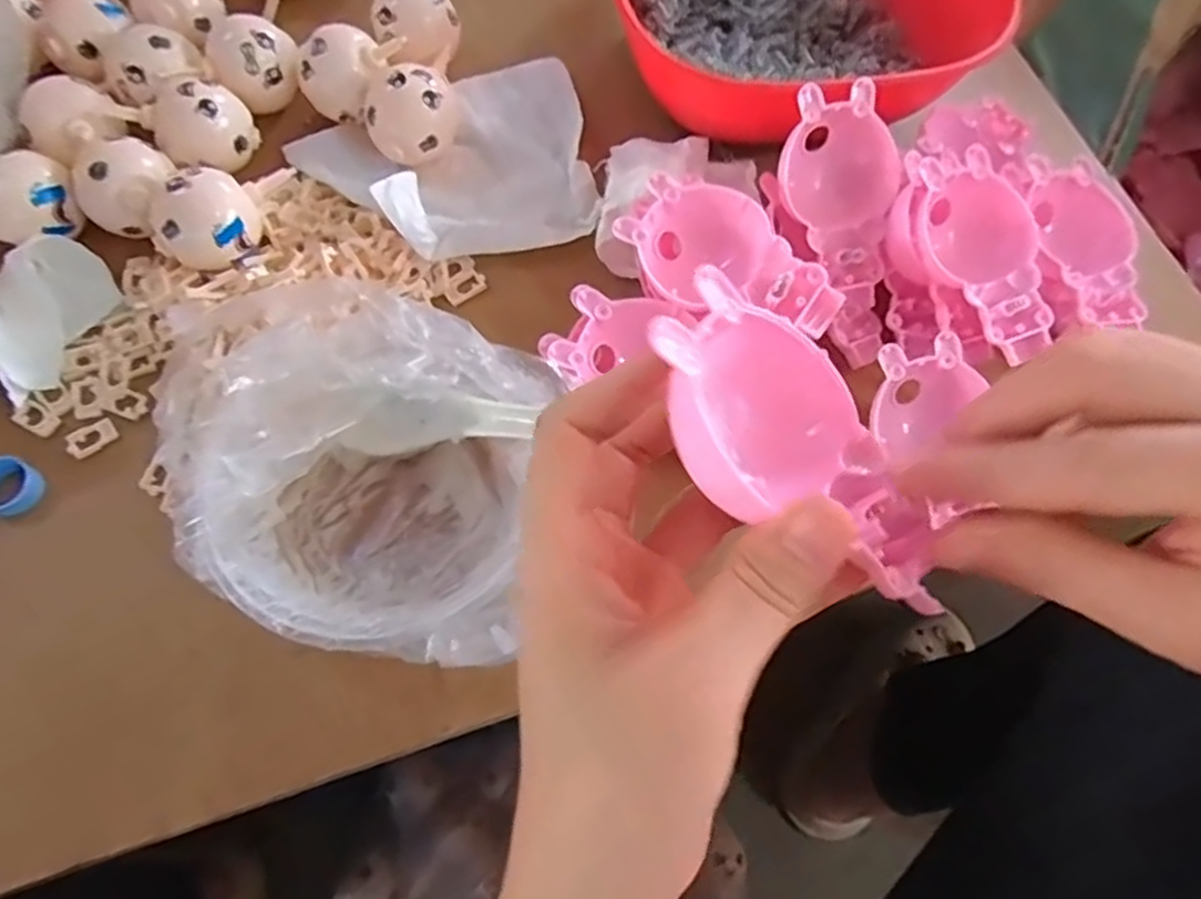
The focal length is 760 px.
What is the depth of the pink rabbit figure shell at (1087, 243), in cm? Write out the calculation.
Endpoints: (1076, 162), (1105, 326)
Real span ≈ 8.4 cm
Span in the image = √((1105 − 1076)² + (326 − 162)²) = 167 px
Depth = focal length × real span / span in the image = 760 × 8.4 / 167 = 38.2 cm
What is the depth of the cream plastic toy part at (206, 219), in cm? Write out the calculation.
Endpoints: (148, 220), (264, 220)
Real span ≈ 5.8 cm
Span in the image = 264 − 148 = 116 px
Depth = focal length × real span / span in the image = 760 × 5.8 / 116 = 38.0 cm
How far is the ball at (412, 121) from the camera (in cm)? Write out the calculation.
Endpoints: (412, 63), (412, 167)
Real span ≈ 5.6 cm
Span in the image = 167 − 63 = 104 px
Depth = focal length × real span / span in the image = 760 × 5.6 / 104 = 40.9 cm
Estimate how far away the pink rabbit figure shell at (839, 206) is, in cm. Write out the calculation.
Endpoints: (866, 77), (834, 344)
Real span ≈ 13.2 cm
Span in the image = √((866 − 834)² + (344 − 77)²) = 269 px
Depth = focal length × real span / span in the image = 760 × 13.2 / 269 = 37.3 cm
